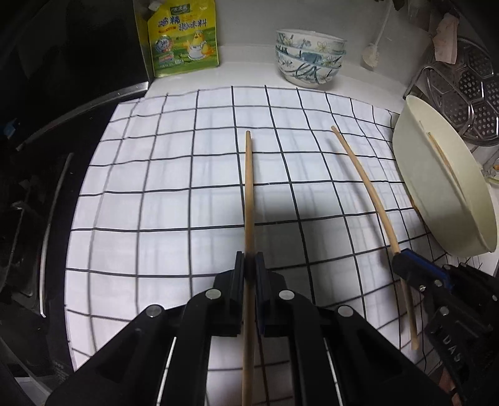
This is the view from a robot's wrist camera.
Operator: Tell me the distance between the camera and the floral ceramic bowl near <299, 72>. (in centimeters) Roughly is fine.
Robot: roughly 24 cm
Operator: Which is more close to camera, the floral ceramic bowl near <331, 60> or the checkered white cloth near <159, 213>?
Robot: the checkered white cloth
